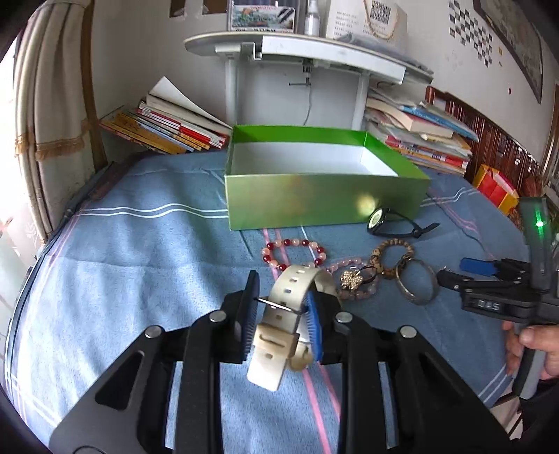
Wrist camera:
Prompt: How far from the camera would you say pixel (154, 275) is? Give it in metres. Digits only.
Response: 0.191

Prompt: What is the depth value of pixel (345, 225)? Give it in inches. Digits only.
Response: 10.7

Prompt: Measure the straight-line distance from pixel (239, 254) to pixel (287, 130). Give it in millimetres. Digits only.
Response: 261

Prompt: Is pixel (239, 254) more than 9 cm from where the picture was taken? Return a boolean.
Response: True

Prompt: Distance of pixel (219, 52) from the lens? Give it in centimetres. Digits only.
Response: 24.4

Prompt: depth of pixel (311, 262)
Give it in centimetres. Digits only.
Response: 22.3

